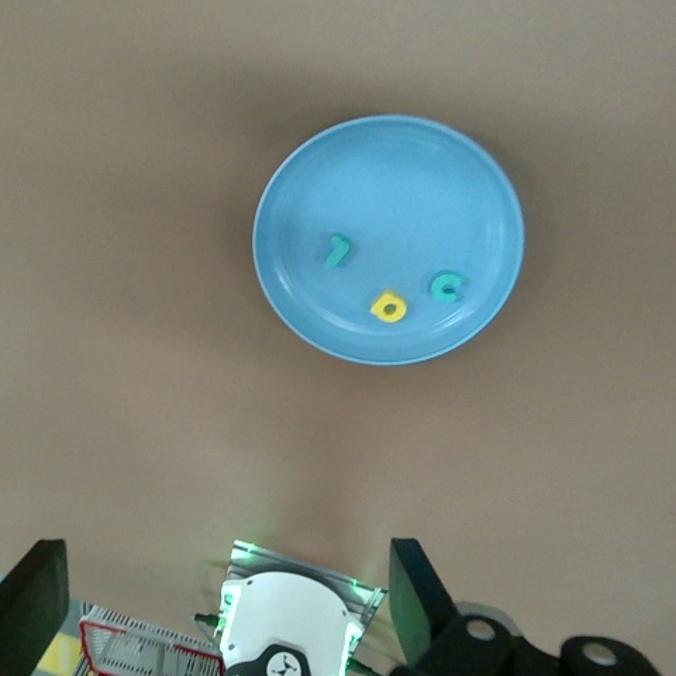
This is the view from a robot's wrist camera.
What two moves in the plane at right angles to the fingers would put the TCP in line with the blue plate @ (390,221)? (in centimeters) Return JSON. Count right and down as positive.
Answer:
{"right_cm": 10.6, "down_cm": -13.3}
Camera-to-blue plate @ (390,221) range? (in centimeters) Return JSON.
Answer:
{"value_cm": 41.6}
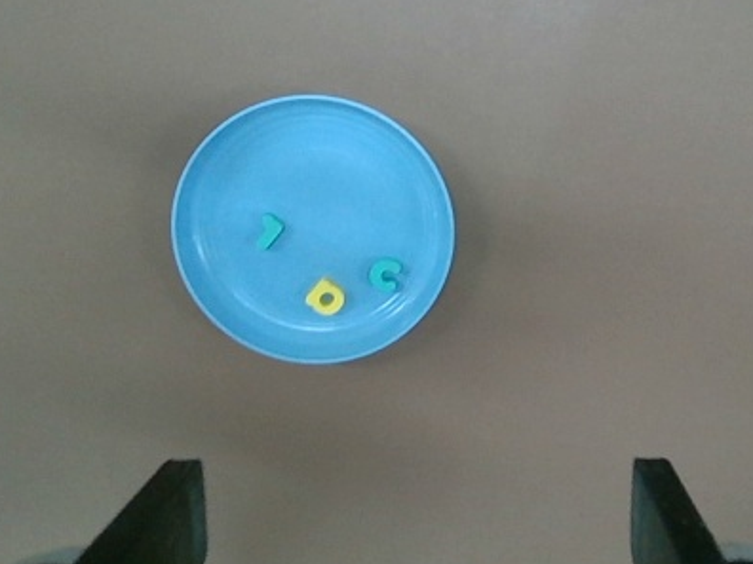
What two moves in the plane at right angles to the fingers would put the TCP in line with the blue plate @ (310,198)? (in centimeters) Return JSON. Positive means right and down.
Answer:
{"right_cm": -10.3, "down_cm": -2.9}
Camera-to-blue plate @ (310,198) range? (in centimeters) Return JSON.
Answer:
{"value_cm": 53.7}
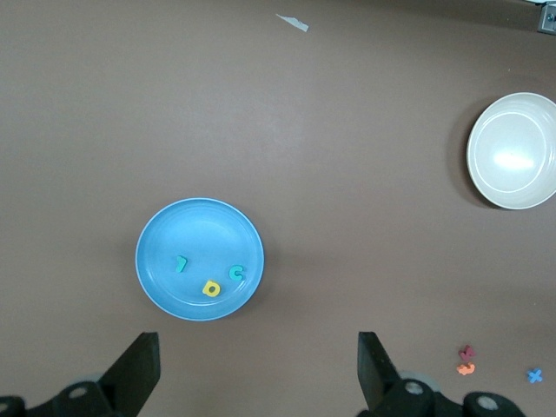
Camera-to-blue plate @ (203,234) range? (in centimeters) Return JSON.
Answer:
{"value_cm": 54.4}
